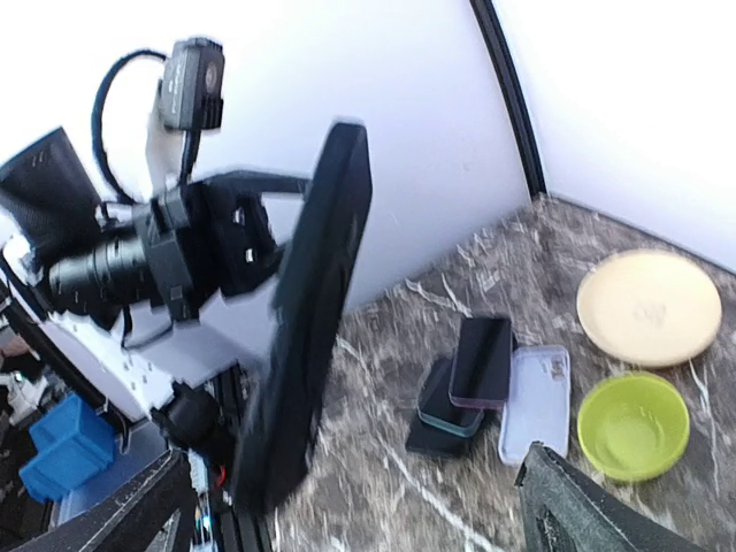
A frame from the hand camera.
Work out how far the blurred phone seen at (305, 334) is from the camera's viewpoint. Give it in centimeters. 12.9 centimeters
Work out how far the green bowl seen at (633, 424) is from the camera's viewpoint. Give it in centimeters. 31.8 centimeters
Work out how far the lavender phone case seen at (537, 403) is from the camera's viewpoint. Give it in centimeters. 40.8 centimeters
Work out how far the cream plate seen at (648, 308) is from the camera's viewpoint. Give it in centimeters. 42.0 centimeters
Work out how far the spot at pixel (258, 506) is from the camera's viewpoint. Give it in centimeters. 11.7 centimeters
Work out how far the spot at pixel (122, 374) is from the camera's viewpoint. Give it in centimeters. 42.5 centimeters
